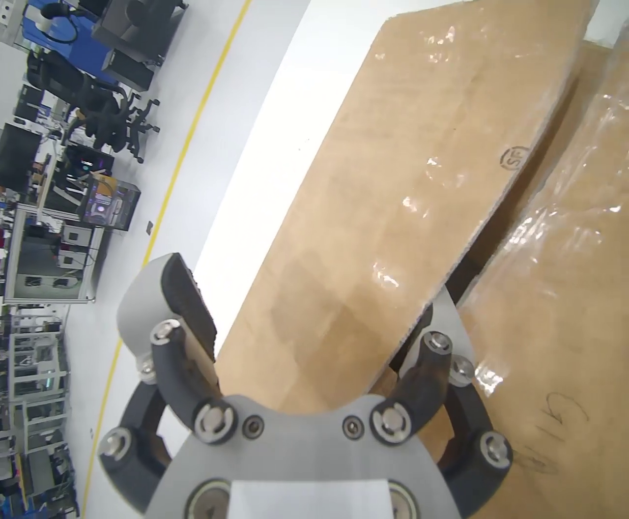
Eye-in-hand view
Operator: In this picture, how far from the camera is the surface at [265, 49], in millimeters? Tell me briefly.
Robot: The surface at [265, 49] lies at roughly 1509 mm from the camera.
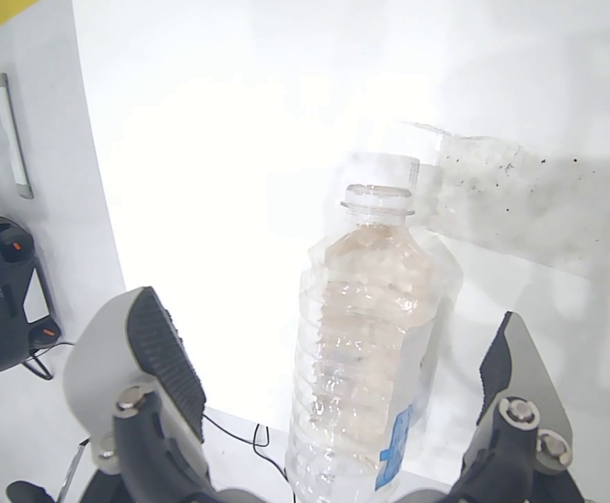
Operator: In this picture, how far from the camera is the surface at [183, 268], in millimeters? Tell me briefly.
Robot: The surface at [183, 268] lies at roughly 258 mm from the camera.
